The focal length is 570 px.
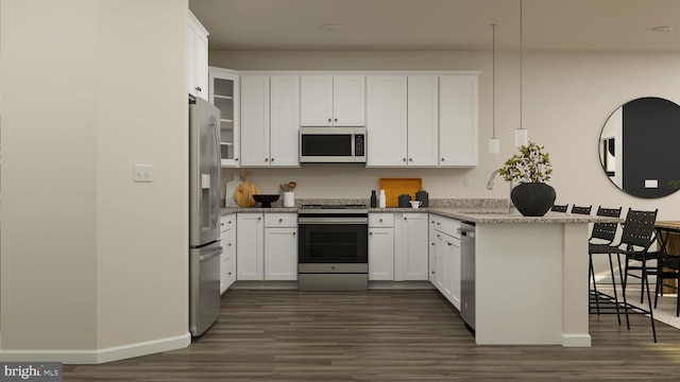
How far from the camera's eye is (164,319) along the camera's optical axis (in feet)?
12.7

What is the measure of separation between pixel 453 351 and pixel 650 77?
4.90 metres

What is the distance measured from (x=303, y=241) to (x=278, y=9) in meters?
2.43

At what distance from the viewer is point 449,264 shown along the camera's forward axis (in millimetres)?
5113

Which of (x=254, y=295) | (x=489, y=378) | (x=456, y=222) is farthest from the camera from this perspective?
(x=254, y=295)

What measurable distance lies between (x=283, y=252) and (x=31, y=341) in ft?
9.86

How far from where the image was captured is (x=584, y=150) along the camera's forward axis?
6.86 metres

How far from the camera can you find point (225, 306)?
17.8 feet

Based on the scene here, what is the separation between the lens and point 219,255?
470 centimetres

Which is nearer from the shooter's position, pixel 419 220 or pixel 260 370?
pixel 260 370

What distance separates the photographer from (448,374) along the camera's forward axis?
3.38m

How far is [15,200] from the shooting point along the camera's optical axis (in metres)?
3.53

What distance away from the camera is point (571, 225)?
3994mm

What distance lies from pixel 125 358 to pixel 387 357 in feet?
5.60

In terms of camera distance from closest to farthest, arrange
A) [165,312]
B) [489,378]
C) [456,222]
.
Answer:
[489,378], [165,312], [456,222]

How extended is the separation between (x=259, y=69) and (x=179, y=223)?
332 centimetres

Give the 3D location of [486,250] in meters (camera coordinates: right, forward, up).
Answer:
(1.04, 4.04, -0.43)

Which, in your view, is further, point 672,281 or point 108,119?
point 672,281

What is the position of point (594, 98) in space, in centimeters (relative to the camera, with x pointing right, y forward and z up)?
(307, 686, 112)

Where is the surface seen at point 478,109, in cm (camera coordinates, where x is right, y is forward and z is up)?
(164, 673, 96)

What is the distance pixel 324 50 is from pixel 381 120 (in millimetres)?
1133

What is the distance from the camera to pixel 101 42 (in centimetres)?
360
